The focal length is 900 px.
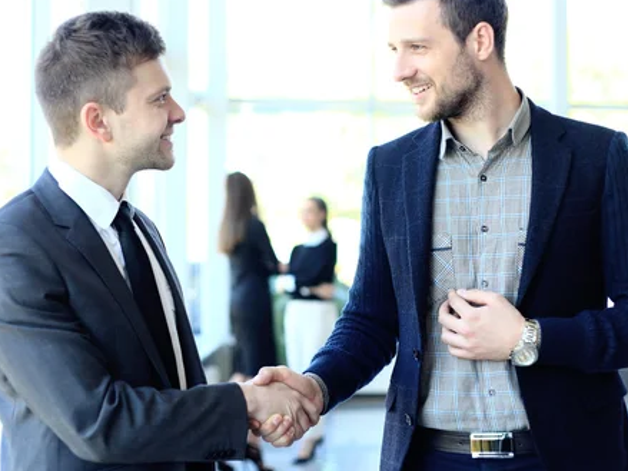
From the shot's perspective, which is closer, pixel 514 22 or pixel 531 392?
pixel 531 392

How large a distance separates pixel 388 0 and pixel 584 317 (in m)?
0.78

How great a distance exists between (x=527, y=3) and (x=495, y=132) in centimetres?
799

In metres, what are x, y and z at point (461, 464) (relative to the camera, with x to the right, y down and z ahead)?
(0.29, 0.45, 1.77)

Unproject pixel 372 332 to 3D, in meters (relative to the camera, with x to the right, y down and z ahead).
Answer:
(0.13, 0.22, 2.06)

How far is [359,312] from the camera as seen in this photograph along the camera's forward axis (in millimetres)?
2059

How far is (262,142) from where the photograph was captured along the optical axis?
8.93 m

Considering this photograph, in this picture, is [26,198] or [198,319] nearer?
[26,198]

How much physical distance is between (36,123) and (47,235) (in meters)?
3.56

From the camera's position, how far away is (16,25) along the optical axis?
4.80m

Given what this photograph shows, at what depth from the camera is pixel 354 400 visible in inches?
333

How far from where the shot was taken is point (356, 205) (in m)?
9.09

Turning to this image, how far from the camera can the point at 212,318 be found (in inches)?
338

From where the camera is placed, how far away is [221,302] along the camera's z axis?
8613 mm

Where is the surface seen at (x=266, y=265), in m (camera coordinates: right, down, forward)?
(-0.31, 0.19, 5.83)

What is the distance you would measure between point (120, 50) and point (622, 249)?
1.04m

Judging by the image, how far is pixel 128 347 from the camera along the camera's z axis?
1574 mm

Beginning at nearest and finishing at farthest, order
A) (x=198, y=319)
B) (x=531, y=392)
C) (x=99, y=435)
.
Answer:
1. (x=99, y=435)
2. (x=531, y=392)
3. (x=198, y=319)

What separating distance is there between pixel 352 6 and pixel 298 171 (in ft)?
5.70

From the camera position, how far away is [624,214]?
1.75m

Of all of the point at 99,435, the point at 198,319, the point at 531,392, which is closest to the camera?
the point at 99,435

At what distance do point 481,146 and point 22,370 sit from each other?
3.36ft

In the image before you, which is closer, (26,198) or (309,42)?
(26,198)
